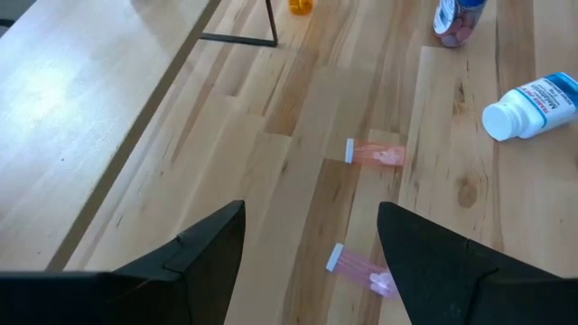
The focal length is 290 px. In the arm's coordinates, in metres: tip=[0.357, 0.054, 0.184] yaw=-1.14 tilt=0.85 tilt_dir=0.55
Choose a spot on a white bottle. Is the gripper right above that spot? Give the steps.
White bottle: at (536, 107)
Spot straight below the gripper: (332, 281)
Offset right in the image ≈ 0.215 m
Offset up in the image ≈ 0.151 m
Image right, in the arm's axes = (cos(yaw), sin(yaw)) = (cos(-1.14), sin(-1.14)) = (0.418, -0.909)
Image up, in the arm's axes = (-sin(yaw), cos(yaw)) = (0.909, 0.418)
Move = offset right × image right + offset up × image up = 0.215 × (0.418, -0.909) + 0.151 × (0.909, 0.418) = (0.227, -0.132) m
New position = tip + move = (0.357, 0.054) + (0.227, -0.132) = (0.584, -0.078) m
Distance to move = √(0.227² + (-0.132)²) = 0.263 m
Lined up (within 0.02 m)? 0.263 ≥ 0.02, so no
